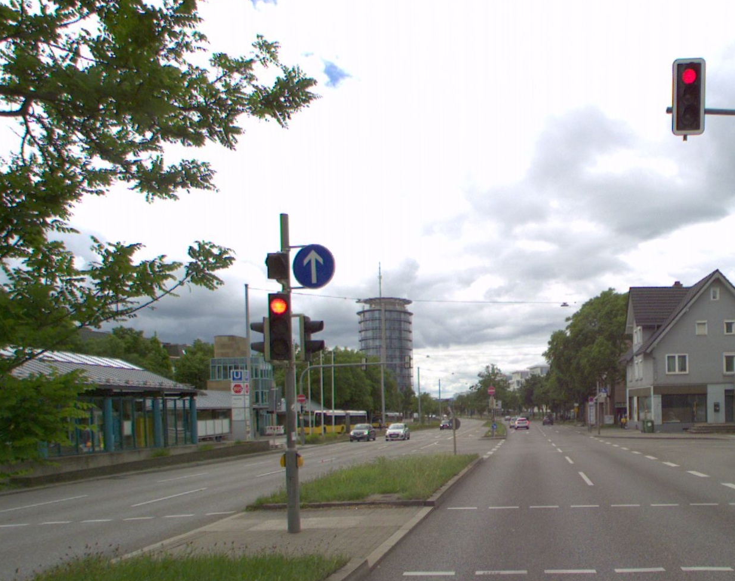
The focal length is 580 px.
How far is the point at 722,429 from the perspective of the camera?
3566 centimetres

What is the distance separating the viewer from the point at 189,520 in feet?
32.3

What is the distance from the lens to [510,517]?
26.6 ft

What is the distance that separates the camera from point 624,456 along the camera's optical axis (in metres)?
19.0

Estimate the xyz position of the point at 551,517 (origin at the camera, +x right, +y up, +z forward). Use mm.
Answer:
(2700, -3290, 7920)

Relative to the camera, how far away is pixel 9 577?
6.76 meters

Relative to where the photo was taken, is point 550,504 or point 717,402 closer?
point 550,504

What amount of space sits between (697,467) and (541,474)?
498 centimetres

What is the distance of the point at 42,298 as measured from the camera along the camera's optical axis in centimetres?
455

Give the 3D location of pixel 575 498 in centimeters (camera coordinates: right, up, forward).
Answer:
(373, -367, 966)

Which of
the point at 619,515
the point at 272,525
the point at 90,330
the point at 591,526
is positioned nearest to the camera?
the point at 90,330

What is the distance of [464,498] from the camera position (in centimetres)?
1053

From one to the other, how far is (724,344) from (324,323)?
40.1 meters

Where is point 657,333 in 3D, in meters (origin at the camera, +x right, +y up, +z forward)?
(21.90, -2.66, 40.76)

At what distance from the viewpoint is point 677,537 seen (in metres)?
6.04

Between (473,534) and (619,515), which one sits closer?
(473,534)

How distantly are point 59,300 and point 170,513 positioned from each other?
7501 mm

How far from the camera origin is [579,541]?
6227 mm

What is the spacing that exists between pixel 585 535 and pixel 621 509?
2227mm

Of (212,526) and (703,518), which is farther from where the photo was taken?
(212,526)

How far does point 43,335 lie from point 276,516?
6.28m

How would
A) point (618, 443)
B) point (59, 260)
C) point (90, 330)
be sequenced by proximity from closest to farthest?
point (90, 330) → point (59, 260) → point (618, 443)

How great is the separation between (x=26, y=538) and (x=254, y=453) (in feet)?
82.3
